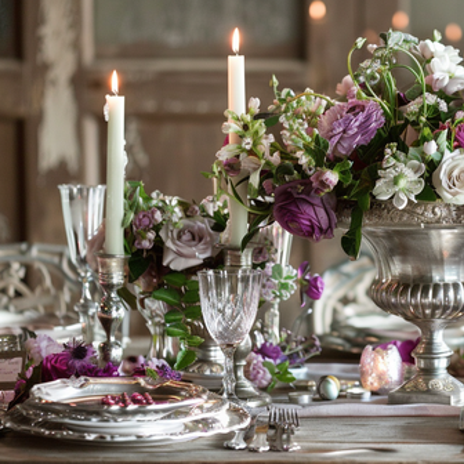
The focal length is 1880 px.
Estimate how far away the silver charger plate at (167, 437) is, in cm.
223.3
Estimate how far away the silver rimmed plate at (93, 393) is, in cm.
230.9
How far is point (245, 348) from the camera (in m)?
2.506
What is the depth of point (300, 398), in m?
2.498
